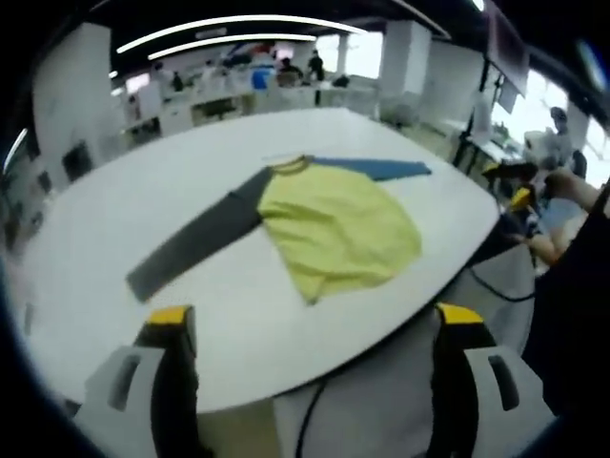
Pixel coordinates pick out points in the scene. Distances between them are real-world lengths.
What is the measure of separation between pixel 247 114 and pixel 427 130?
13.434 feet

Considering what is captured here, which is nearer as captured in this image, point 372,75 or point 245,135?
point 245,135

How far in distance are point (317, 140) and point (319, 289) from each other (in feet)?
2.012

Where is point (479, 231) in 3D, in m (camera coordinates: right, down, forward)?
(0.479, 0.023, 0.433)

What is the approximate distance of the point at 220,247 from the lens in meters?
0.351

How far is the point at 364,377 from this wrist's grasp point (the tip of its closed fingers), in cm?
19.7

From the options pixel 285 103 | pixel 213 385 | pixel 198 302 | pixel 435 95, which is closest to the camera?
pixel 213 385

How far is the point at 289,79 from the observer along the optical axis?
213.6 centimetres

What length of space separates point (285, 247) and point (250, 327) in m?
0.156

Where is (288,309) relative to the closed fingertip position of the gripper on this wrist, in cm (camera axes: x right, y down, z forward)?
(-3.3, 7.9, 15.9)

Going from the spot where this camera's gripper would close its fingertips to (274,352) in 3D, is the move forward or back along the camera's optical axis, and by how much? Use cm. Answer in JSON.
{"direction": "forward", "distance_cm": 10.9}

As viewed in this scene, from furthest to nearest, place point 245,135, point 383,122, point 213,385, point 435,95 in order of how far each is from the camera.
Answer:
point 435,95
point 383,122
point 245,135
point 213,385

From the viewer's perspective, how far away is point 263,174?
54.0 centimetres

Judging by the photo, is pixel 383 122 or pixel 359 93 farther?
pixel 383 122

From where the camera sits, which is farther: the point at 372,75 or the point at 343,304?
the point at 372,75

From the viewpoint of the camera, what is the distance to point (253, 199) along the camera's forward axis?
457mm

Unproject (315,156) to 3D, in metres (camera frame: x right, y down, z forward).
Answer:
(0.012, -0.216, 0.636)

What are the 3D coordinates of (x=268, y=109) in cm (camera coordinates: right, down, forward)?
(-51.2, -132.6, 205.5)

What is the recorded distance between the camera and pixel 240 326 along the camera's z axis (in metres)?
0.255

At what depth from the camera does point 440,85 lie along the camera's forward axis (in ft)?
10.861

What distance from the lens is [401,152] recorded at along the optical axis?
0.748 meters

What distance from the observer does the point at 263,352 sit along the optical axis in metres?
0.231

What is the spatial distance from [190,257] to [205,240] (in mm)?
47

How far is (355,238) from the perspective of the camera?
0.387 m

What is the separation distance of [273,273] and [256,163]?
38.9 centimetres

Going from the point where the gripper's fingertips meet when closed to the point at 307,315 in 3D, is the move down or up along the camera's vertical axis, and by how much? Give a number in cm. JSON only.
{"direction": "down", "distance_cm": 8.5}

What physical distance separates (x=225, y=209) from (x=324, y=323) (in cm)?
32.0
